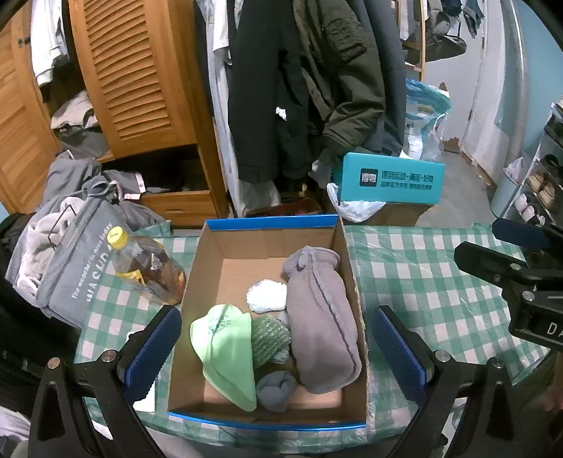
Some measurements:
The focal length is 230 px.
Tell me if the teal carton at (393, 178) is farther away than the grey mitten at (320, 321).
A) Yes
B) No
Answer:
A)
Tell me if the white soft ball at (267, 296) is farther away than the point at (261, 262).
A) Yes
B) No
Answer:
B)
Tell me if the point at (169, 96) is farther away than the small grey-blue roll at (277, 390).
A) No
B) Yes
Answer:
B)
Tell me if the yellow cap at (118, 238) is farther away than the point at (165, 317).
A) No
B) Yes
Answer:
B)
Tell me if the point at (264, 203) is farther away than the point at (185, 336).
A) Yes
B) No
Answer:
A)
Please identify which of the point at (236, 289) and the light green cloth at (228, 355) is nearest the camera.
A) the point at (236, 289)
B) the light green cloth at (228, 355)
Answer:
B)
Distance, the point at (185, 336) to the yellow cap at (118, 238)?
A) 36 centimeters
B) 16 centimeters
C) 8 centimeters
D) 77 centimeters
Answer:
B)
